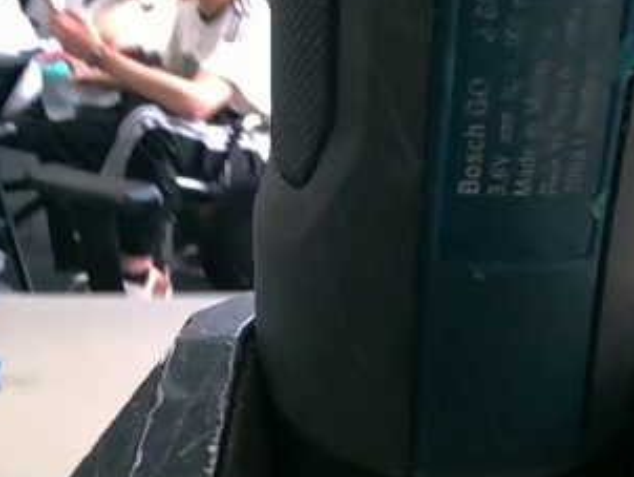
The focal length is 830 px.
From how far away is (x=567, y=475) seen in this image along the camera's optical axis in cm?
7.1

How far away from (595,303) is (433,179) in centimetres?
1.7

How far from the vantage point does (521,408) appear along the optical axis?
0.066m

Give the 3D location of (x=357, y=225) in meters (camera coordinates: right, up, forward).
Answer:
(0.003, 0.001, 0.063)

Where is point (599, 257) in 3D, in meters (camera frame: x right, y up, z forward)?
(0.022, -0.001, 0.062)

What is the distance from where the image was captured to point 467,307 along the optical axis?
0.063 m

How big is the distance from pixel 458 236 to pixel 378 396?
15mm

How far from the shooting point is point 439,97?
58 millimetres

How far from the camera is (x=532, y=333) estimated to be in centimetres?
6.4

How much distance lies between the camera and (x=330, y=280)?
0.216ft

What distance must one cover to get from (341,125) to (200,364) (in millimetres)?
28

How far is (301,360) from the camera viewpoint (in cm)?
7.1

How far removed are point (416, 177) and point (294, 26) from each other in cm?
1.5

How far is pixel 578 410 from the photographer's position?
68mm

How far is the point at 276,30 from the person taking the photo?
0.066 metres

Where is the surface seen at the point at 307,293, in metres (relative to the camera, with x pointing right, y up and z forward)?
(-0.001, -0.004, 0.068)
